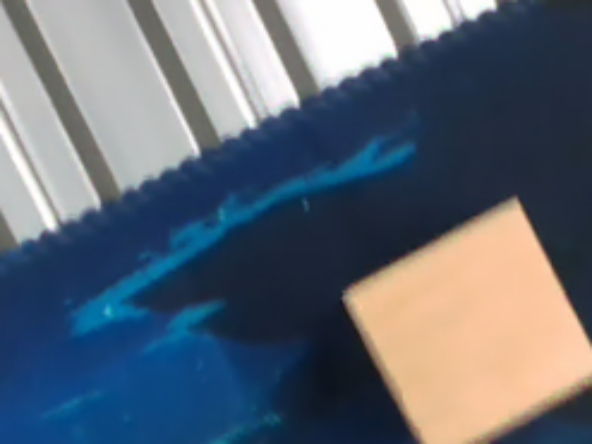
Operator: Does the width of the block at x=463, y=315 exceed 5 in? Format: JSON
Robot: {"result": false}
